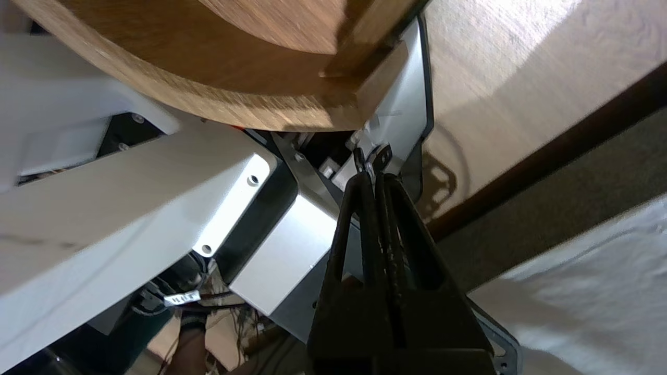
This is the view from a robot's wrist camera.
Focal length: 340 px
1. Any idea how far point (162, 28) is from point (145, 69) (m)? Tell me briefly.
Somewhere around 0.046 m.
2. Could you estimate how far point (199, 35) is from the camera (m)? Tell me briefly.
Depth: 0.231 m.
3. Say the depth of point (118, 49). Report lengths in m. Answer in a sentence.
Its depth is about 0.187 m.
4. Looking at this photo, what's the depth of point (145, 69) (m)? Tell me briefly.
Depth: 0.190 m.
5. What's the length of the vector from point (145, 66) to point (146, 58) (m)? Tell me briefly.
0.005 m or so.
